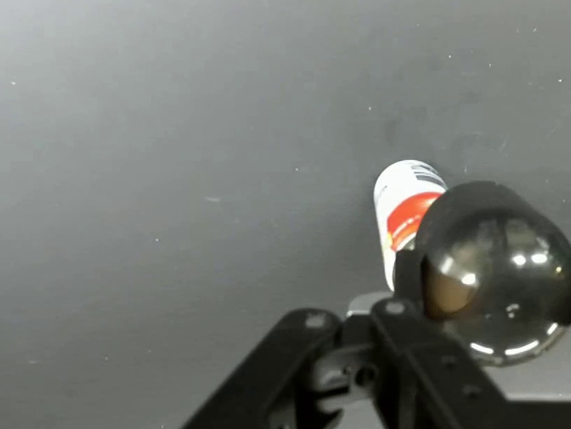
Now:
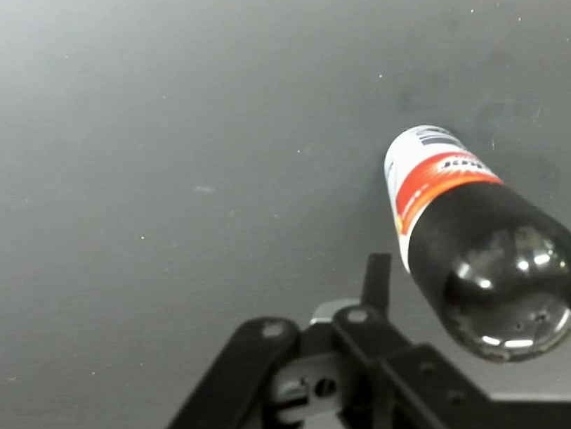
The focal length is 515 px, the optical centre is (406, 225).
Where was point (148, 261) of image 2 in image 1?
[159, 260]
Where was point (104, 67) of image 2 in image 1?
[131, 92]
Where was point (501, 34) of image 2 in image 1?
[474, 77]
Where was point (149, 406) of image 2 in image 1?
[153, 389]
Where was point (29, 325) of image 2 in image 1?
[50, 314]
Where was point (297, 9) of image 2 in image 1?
[300, 50]
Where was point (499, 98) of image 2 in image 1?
[471, 130]
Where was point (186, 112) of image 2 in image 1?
[200, 133]
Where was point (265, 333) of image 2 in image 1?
on the gripper
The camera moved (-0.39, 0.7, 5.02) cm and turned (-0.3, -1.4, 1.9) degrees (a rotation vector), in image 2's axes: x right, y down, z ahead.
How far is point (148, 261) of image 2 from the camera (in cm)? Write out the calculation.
Match in image 1: (159, 260)
Lens distortion: small
With the camera's turn undone = (159, 260) rotated by (0.3, 1.4, -1.9) degrees = (176, 265)
Shift in x = 176 - 148 = 28 px
Pixels from centre = 176 - 406 = -230 px
Depth = (focal length · move right - pixels from centre · move ahead) / shift = (515 · (-0.39) - (-230) · 5.02) / 28 = (-200.85 - (-1154.6)) / 28 = 953.75 / 28 = 34.1 cm
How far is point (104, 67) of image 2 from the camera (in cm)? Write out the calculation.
Match in image 1: (131, 92)
Lens distortion: small
With the camera's turn undone = (131, 92) rotated by (0.3, 1.4, -1.9) degrees = (142, 100)
Shift in x = 142 - 104 = 38 px
Pixels from centre = 142 - 406 = -264 px
Depth = (focal length · move right - pixels from centre · move ahead) / shift = (515 · (-0.39) - (-264) · 5.02) / 38 = (-200.85 - (-1325.28)) / 38 = 1124.43 / 38 = 29.6 cm
